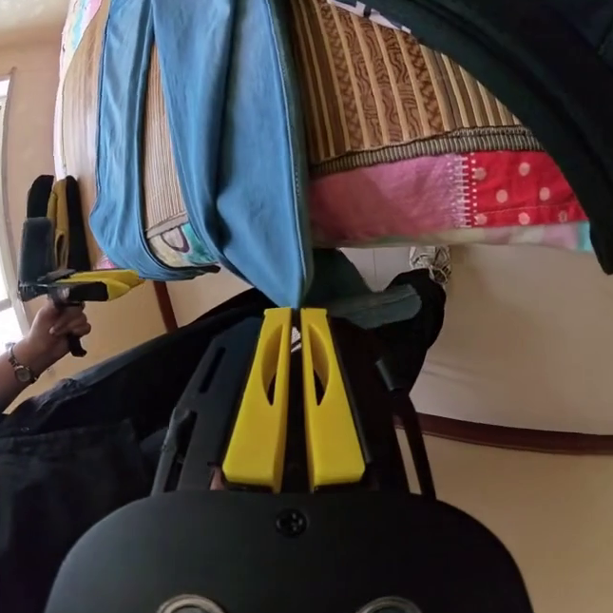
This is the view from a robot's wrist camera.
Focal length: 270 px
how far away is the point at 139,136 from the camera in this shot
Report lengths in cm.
About 29.5 cm
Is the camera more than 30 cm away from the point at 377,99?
No
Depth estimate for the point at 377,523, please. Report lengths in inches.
About 1.7 in
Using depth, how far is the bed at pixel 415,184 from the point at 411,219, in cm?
About 2.8 cm
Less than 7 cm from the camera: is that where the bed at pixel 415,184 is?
No
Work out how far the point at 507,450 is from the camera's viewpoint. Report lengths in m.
About 0.713 m
